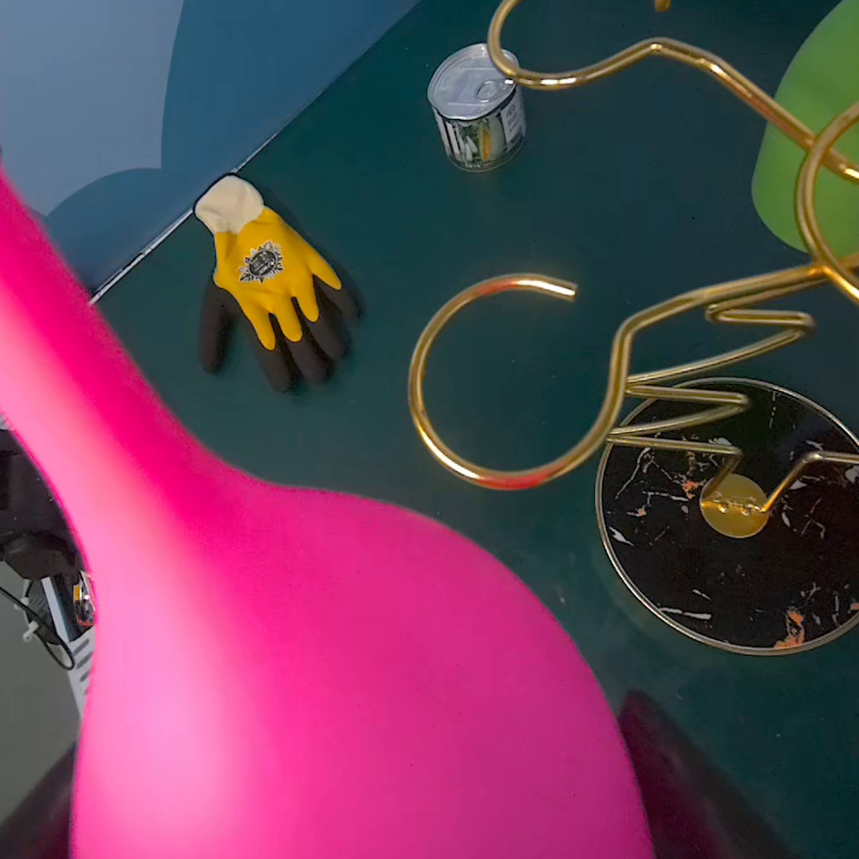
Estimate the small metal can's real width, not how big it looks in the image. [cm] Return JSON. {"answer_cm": 6.8}
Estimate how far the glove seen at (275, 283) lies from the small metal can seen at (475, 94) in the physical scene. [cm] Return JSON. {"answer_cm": 22.4}
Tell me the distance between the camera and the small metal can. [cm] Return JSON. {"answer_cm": 50.4}
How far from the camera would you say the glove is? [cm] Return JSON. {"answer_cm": 55.1}
